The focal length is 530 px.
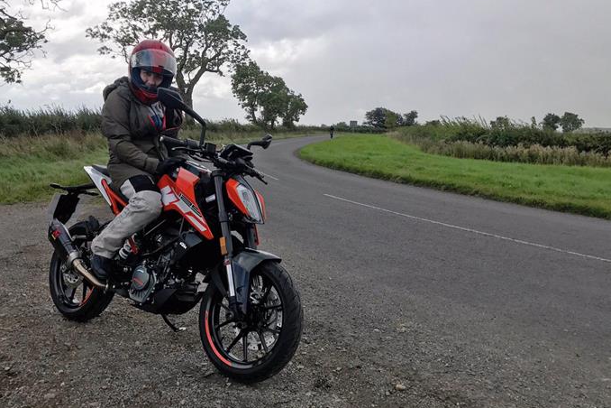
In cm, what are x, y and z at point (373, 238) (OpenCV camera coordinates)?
(108, 55, 851)

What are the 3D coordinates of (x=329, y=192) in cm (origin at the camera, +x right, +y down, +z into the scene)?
(63, -31, 1417)

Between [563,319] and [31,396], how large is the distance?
180 inches

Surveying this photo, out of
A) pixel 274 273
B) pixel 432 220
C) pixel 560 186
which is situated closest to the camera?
pixel 274 273

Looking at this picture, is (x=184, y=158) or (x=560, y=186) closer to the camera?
(x=184, y=158)

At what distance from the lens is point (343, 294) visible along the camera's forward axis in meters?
5.54

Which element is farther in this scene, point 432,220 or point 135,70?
point 432,220

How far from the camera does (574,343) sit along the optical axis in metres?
4.57

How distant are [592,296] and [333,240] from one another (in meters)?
3.57

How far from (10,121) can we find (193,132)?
48.1 feet

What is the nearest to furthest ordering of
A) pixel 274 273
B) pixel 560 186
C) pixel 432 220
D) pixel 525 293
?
1. pixel 274 273
2. pixel 525 293
3. pixel 432 220
4. pixel 560 186

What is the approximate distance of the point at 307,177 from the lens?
18190mm

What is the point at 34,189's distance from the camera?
485 inches

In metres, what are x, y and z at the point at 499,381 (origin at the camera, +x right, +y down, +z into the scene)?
(1.34, 1.22, 3.75)

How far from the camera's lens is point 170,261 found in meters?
3.73

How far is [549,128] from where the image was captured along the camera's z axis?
2754cm

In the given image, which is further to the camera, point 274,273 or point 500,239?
point 500,239

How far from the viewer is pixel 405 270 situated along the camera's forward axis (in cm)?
667

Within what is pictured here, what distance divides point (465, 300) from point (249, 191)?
10.2 feet

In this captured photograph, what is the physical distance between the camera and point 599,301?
5766 mm

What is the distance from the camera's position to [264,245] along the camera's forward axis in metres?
7.62

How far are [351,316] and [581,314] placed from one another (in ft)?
7.60

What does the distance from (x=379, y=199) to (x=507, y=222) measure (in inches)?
138
